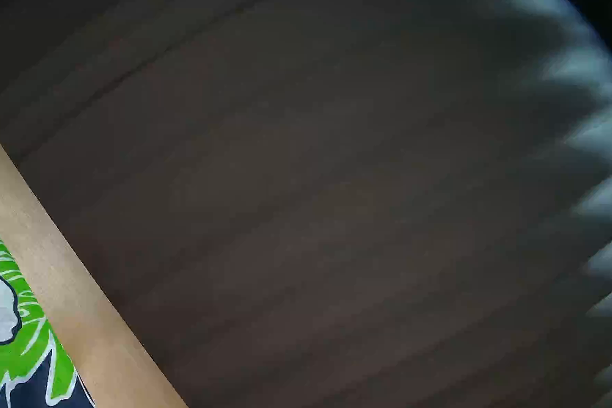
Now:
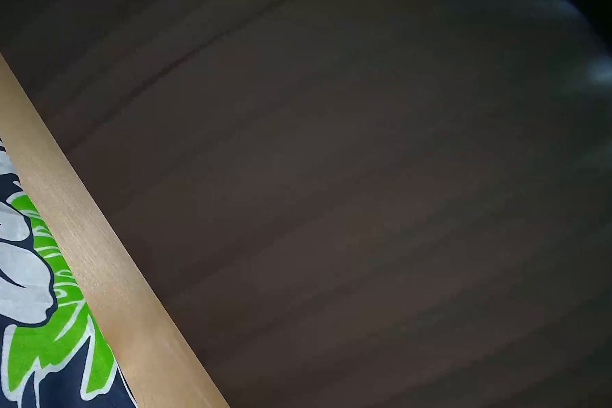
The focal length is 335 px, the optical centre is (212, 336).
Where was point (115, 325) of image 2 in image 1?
[75, 337]
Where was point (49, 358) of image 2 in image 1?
[17, 371]
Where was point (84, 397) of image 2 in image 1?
[49, 403]
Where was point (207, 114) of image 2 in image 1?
[160, 123]
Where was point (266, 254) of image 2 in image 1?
[220, 257]
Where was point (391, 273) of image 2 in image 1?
[337, 273]
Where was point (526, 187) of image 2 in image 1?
[466, 187]
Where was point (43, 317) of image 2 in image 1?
[9, 335]
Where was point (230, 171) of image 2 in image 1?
[183, 178]
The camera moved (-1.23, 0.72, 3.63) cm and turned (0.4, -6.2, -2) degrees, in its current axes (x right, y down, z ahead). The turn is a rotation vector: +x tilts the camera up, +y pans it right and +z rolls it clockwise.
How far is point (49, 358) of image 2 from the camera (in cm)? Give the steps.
Match in image 1: (17, 371)
Lens distortion: too large to triangulate
Depth ~ 17.6 cm
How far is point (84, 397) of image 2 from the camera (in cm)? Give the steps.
Match in image 1: (49, 403)
Lens distortion: small
Corrected for the turn = (49, 403) rotated by (-0.4, 6.2, 2) degrees = (89, 397)
Shift in x = 89 - 84 = 5 px, too small to triangulate
Depth ~ 19.1 cm
